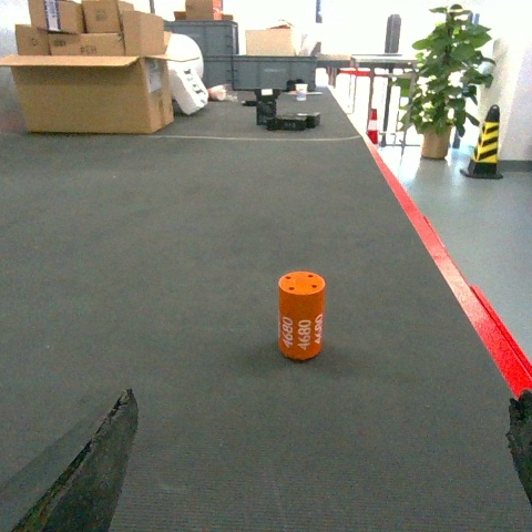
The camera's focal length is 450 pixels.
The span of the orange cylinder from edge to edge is four centimetres.
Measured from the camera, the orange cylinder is forty-one centimetres away.
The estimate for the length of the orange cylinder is nine centimetres.
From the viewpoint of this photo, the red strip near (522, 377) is forty-two centimetres away.
